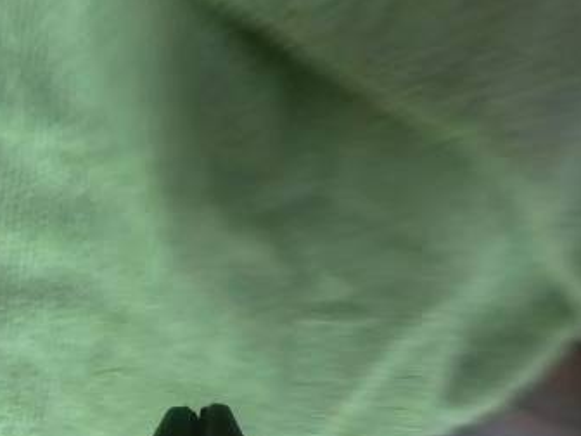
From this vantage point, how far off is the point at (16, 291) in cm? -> 13.6 cm
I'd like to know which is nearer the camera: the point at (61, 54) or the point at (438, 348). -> the point at (61, 54)
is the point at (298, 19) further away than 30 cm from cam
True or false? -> false
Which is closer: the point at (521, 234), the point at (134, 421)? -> the point at (134, 421)
